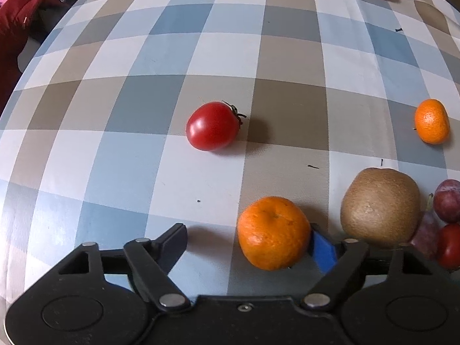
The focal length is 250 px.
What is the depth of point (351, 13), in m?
0.251
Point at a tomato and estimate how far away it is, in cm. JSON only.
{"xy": [213, 126], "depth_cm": 16.0}
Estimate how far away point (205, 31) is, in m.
0.233
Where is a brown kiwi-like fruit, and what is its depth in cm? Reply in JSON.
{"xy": [379, 208], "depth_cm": 12.5}
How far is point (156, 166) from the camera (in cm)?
18.1
